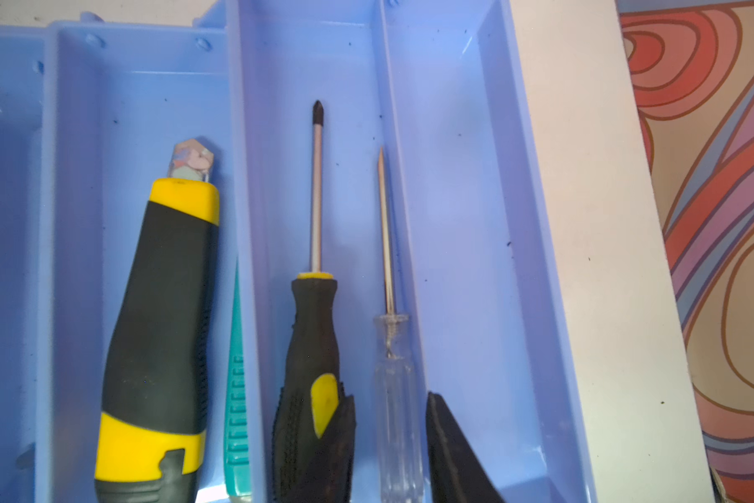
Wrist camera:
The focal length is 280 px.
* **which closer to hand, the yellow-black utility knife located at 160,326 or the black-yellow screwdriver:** The black-yellow screwdriver.
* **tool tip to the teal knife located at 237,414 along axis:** 2.0 cm.
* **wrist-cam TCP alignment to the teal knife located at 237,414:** Left by 6.5 cm; down by 3.0 cm.
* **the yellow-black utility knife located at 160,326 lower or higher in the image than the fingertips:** Higher.
